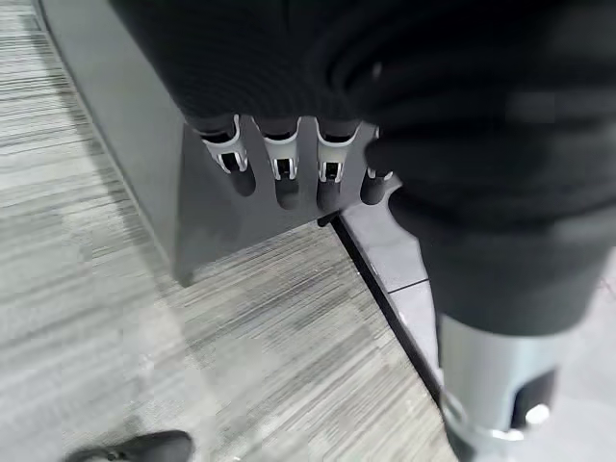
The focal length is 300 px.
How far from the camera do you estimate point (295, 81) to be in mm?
71

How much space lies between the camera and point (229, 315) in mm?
629

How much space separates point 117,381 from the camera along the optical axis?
507 mm

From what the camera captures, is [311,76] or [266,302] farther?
[266,302]

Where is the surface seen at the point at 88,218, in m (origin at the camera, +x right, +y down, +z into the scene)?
(-0.401, -0.055, 0.534)

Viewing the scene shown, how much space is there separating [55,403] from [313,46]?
61.6cm

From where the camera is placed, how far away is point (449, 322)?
0.085m

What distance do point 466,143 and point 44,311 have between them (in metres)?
0.625

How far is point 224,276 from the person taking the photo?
648 mm

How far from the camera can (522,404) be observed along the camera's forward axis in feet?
0.276

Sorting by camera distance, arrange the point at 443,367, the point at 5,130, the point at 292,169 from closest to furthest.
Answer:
the point at 443,367, the point at 292,169, the point at 5,130

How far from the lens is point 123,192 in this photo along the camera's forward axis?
1.899 feet

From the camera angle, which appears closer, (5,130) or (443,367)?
(443,367)

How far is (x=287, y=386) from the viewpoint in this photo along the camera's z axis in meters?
0.642

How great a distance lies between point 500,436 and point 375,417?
721 millimetres

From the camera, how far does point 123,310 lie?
0.537 m

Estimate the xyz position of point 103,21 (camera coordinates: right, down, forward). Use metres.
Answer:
(-0.156, -0.168, 0.221)

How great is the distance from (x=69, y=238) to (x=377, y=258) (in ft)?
2.068

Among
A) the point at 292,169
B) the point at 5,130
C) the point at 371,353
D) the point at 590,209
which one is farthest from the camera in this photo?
the point at 371,353

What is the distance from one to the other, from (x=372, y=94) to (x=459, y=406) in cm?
9.4

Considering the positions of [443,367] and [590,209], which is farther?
[443,367]

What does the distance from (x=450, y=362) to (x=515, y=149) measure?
0.066m

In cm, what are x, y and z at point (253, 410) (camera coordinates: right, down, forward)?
(-12.1, 32.0, 59.8)
